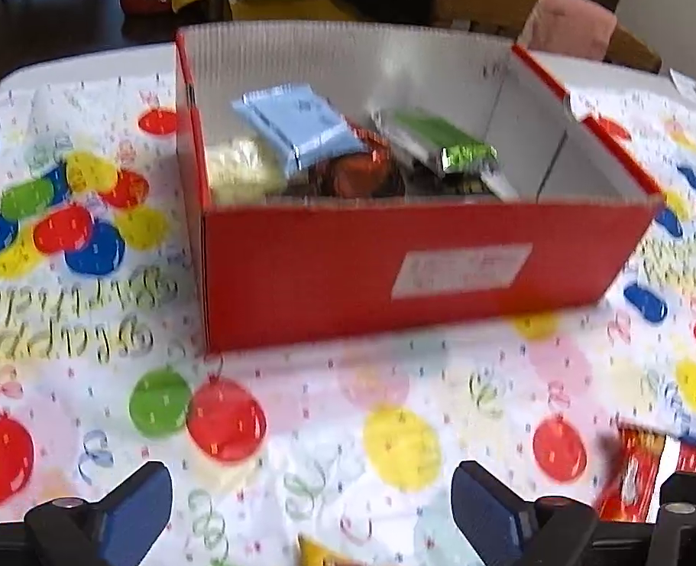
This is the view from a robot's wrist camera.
Operator: Estimate the camera's range to pixel <376, 438>. No need to be exact. Don't use digits.
Robot: Two hundred ninety-four millimetres.
Operator: What's the z-distance of the box at <418, 276> from the camera? No need to be exact. Don't use digits.
Robot: Three hundred five millimetres.
Operator: Estimate how far the box at <418, 276> lies from the tabletop at <395, 406> in the physical scene. No need to be exact. Don't use digits.
Robot: Seventy-two millimetres.
Operator: Tell me how far into the scene the tabletop at <395, 406> sits, measured from the camera. No need to be exact. Don't use digits.
Robot: Three hundred ten millimetres.
Operator: Estimate the camera's range to pixel <337, 452>. No need to be exact. Don't use digits.
Robot: Two hundred eighty-six millimetres.
Operator: Quick one: depth of pixel <180, 108>? No need to be exact. Don't use digits.
Robot: Three hundred fifty-three millimetres.
